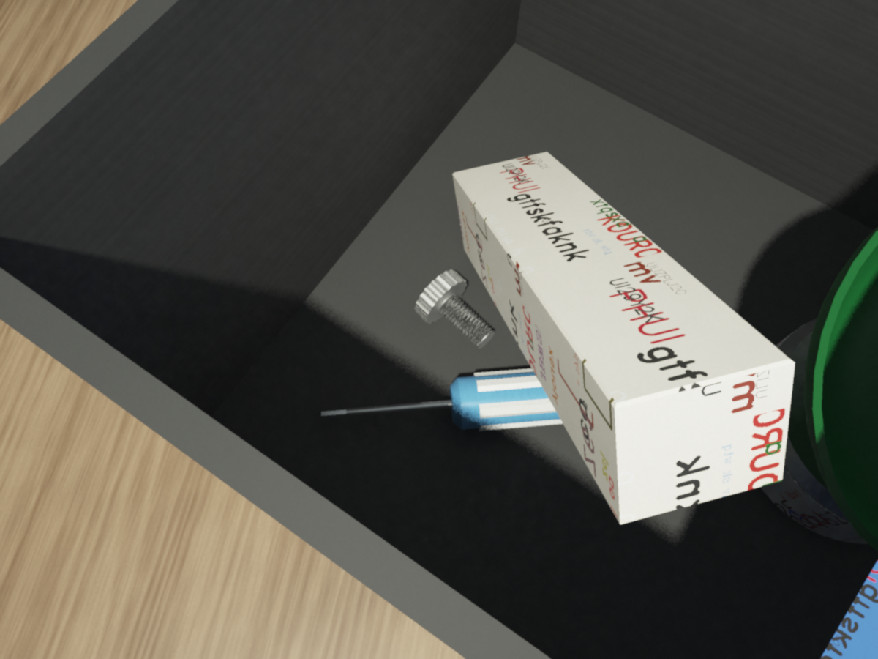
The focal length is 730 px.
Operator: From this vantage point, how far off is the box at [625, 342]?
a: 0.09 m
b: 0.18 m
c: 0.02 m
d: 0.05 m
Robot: b: 0.18 m
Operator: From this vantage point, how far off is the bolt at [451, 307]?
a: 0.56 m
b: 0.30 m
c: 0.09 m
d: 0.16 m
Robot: b: 0.30 m
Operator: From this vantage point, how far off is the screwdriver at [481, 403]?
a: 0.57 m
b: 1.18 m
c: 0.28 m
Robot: c: 0.28 m
